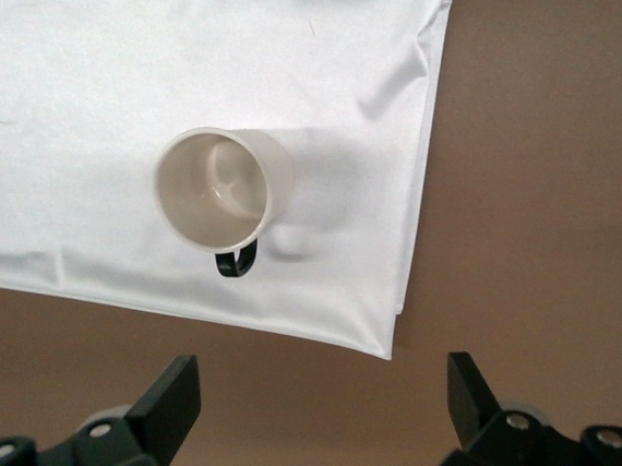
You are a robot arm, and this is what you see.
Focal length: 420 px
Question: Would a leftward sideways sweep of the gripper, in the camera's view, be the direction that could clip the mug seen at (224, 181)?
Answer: yes

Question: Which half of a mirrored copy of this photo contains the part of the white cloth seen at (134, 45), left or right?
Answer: right

